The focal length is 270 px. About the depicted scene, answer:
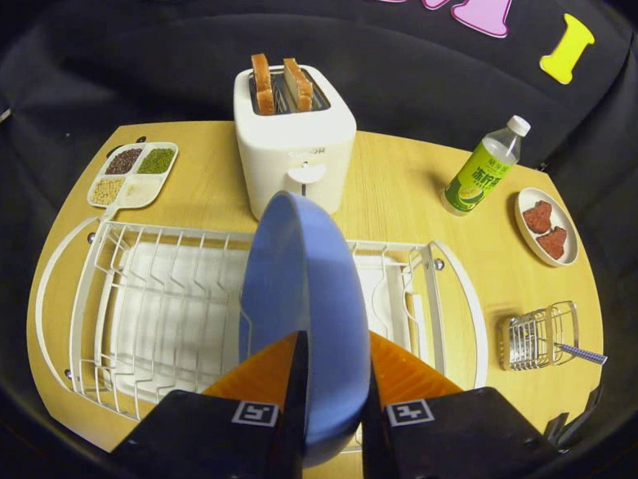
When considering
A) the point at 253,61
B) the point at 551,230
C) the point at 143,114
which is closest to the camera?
the point at 253,61

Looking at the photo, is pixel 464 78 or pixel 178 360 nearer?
pixel 178 360

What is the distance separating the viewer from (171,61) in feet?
1.175

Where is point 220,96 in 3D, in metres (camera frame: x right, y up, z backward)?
(-0.215, 0.343, -0.463)

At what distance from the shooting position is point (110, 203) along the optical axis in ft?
1.098

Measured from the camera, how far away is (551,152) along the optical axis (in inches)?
23.00

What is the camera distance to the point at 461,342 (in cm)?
29.2

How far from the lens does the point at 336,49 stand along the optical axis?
373mm

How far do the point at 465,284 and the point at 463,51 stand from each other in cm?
52.5

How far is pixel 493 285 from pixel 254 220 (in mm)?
369

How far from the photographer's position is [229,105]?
0.489m

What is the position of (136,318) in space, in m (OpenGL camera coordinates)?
(-0.224, -0.112, -0.259)

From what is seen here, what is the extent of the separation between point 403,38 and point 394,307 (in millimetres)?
528

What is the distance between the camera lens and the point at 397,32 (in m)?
0.328

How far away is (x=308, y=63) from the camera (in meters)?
0.402

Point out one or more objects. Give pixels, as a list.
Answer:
- round blue plate (303,308)

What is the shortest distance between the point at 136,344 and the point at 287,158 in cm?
30.2

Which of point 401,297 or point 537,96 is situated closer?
point 401,297
